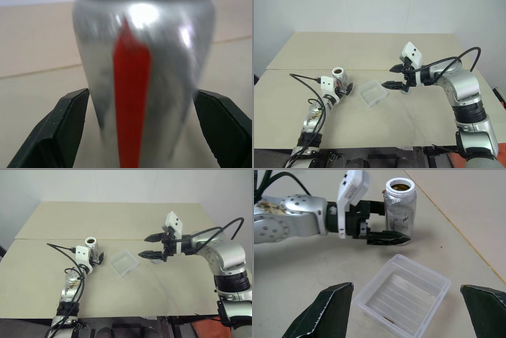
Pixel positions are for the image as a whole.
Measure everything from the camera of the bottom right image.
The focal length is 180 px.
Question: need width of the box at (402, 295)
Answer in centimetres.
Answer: 11.0 cm

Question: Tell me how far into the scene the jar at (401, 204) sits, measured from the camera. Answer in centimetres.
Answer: 29.2 cm

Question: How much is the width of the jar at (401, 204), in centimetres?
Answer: 5.6 cm

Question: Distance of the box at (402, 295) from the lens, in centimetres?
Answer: 28.2 cm

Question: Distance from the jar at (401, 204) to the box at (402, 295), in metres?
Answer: 0.152 m

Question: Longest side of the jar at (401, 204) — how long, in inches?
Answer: 3.7 in

